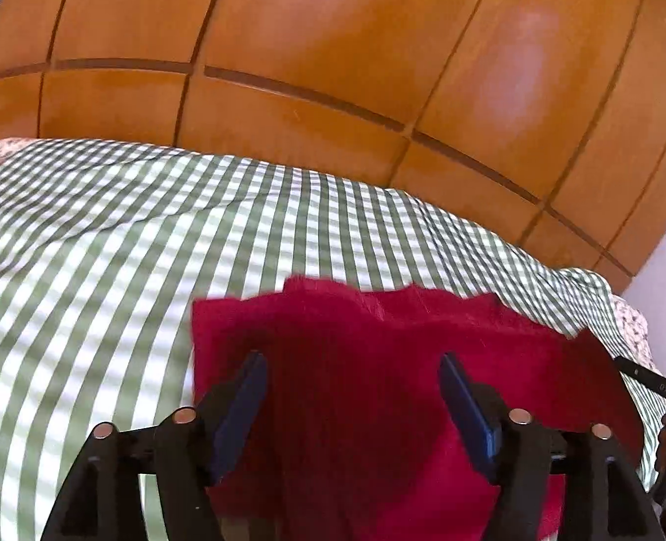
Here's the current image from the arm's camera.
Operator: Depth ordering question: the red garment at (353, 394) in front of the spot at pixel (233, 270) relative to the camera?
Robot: yes
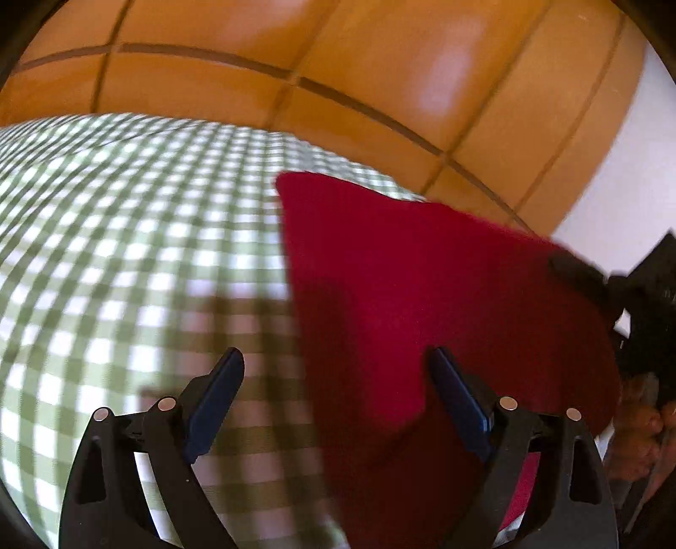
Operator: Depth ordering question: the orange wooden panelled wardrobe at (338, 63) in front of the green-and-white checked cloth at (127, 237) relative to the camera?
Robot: no
